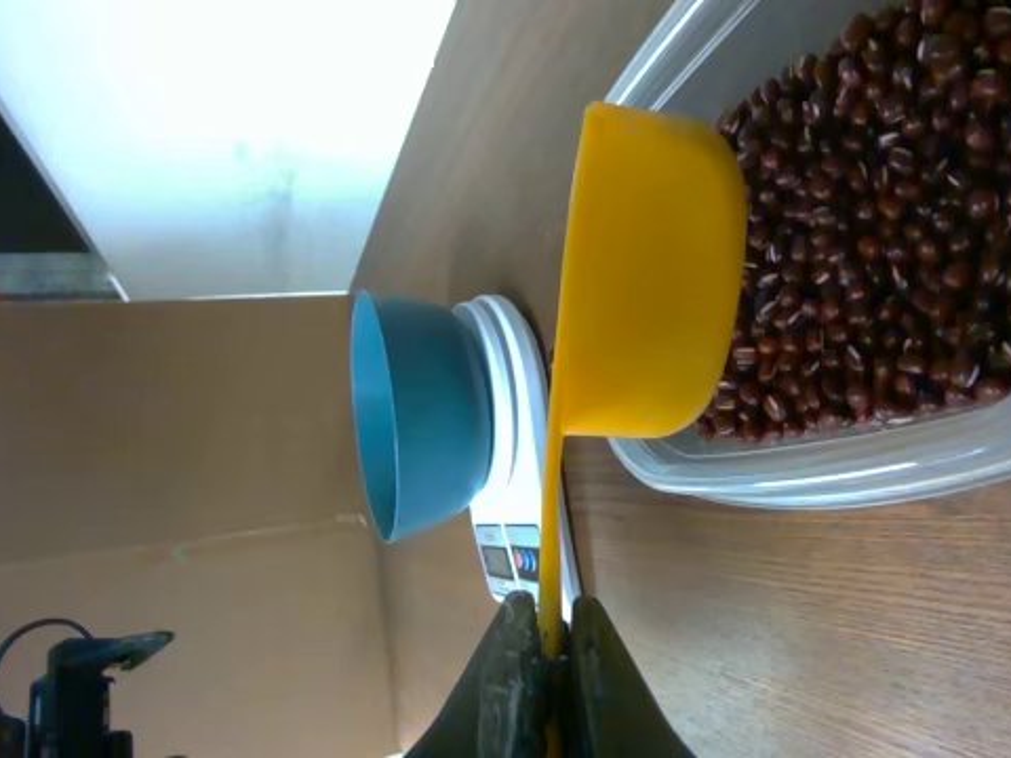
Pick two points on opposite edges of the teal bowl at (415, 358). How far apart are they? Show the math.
Physical size ≈ 14.1 cm
Edge pixels: (412, 301), (432, 525)
Size in pixels = √((432 - 412)² + (525 - 301)²) = 225 px
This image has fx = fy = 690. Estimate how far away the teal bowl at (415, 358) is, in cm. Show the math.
Distance from the camera = focal length · physical size / size in pixels = 690 · 14.1 / 225 = 43.2 cm
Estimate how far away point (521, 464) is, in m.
0.43
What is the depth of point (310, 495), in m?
1.18
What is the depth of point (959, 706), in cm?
19.2
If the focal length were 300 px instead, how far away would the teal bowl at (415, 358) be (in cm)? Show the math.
Distance from the camera = focal length · physical size / size in pixels = 300 · 14.1 / 225 = 18.8 cm
